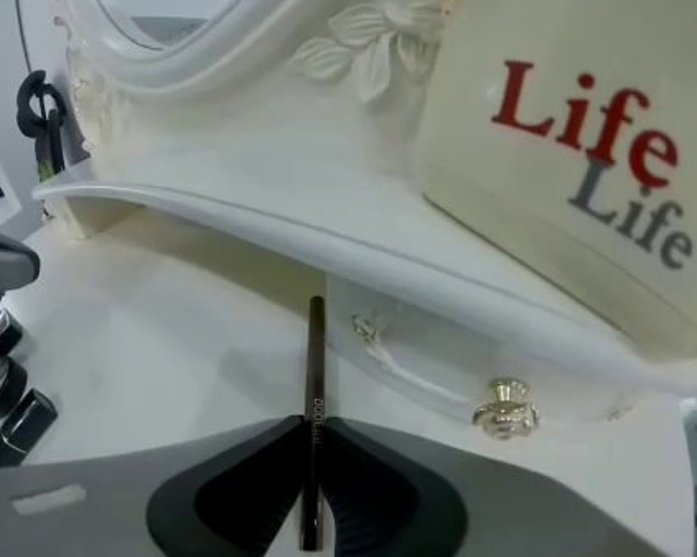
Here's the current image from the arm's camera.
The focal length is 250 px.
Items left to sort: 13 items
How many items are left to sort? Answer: There are 13 items left to sort.
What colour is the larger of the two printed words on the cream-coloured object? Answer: Red
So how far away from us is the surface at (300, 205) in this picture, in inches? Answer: Approximately 3.4 inches.
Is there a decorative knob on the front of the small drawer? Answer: Yes, there is.
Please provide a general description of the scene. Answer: The photograph shows a white vanity-style piece of furniture with carved decoration, a raised shelf and a small drawer. A gripper holds a slender, dark, pencil-like item above the white surface, while a cream-coloured object with printed lettering rests on the shelf. Several dark items are partly visible along the left side.
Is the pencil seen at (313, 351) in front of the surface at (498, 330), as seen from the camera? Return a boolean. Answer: False
